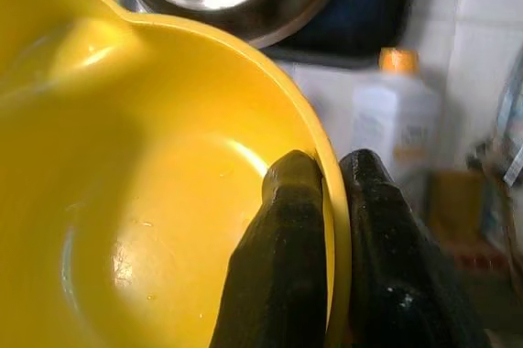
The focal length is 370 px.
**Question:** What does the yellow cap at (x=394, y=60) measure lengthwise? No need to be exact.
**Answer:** 4 centimeters

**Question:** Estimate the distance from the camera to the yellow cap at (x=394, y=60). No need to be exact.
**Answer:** 39 centimeters

